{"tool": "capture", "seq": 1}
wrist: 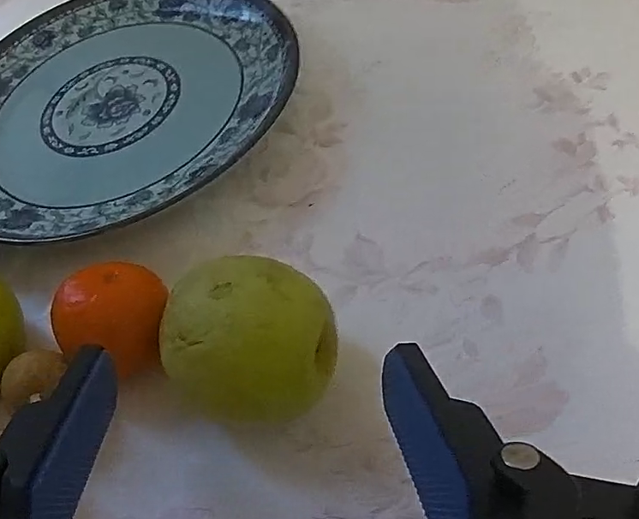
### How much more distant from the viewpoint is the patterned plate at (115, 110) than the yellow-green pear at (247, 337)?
~0.097 metres.

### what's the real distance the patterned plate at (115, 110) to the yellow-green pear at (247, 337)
~0.147 metres.

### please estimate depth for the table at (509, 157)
~0.190 metres.

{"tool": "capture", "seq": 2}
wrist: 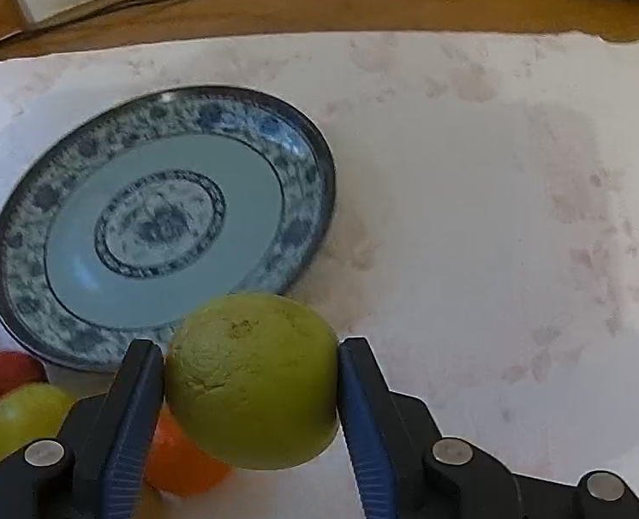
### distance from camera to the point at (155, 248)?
~0.238 metres.

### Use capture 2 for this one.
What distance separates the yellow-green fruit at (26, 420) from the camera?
~0.150 metres.

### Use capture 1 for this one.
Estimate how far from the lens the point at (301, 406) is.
~0.125 metres.

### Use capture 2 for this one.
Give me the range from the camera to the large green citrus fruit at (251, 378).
~0.108 metres.

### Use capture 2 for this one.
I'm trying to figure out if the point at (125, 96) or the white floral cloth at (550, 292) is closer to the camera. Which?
The white floral cloth at (550, 292).

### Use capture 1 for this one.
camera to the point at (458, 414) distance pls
~0.091 metres.

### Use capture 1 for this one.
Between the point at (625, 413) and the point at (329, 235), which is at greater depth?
The point at (329, 235).

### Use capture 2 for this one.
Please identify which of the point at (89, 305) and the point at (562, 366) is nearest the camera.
The point at (562, 366).

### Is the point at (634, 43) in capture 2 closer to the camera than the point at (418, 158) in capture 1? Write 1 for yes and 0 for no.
0

